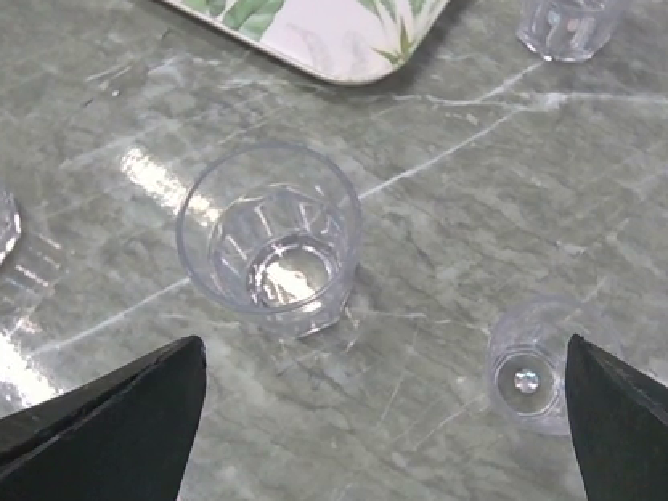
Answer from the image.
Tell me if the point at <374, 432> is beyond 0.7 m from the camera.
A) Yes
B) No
B) No
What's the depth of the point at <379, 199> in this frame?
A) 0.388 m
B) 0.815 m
A) 0.388 m
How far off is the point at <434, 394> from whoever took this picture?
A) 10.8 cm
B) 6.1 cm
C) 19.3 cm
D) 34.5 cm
D) 34.5 cm
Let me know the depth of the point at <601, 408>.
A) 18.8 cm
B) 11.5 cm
B) 11.5 cm
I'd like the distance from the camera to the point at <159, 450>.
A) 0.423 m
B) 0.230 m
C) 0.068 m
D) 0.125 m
D) 0.125 m
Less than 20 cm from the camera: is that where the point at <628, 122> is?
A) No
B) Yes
A) No
